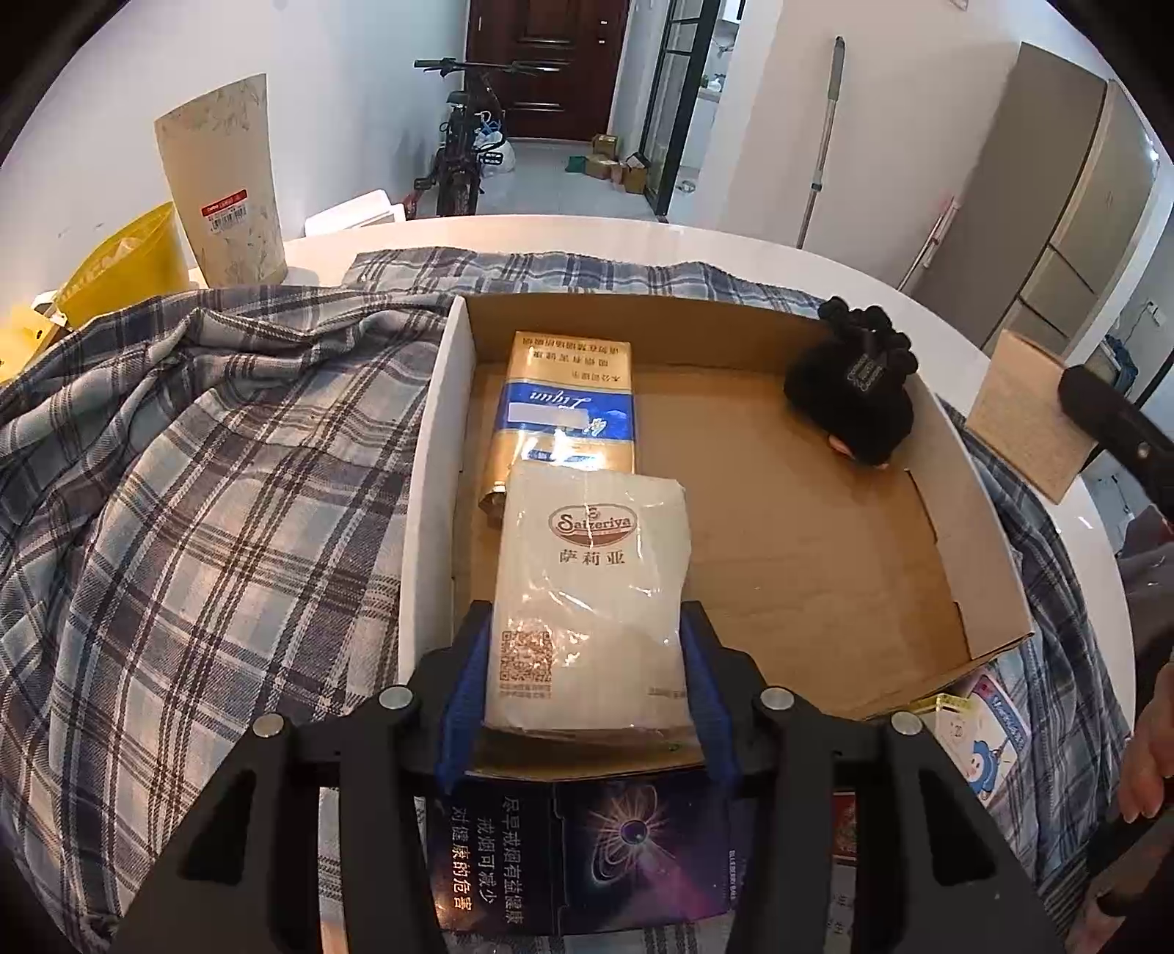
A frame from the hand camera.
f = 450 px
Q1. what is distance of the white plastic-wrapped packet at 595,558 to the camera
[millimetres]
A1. 115 mm

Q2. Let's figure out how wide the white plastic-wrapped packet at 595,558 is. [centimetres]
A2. 4.7 cm

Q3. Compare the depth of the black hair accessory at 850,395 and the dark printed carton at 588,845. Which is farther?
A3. the black hair accessory

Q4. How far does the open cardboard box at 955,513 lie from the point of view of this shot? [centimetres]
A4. 16.7 cm

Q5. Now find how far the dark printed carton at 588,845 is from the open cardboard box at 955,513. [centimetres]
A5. 21.3 cm

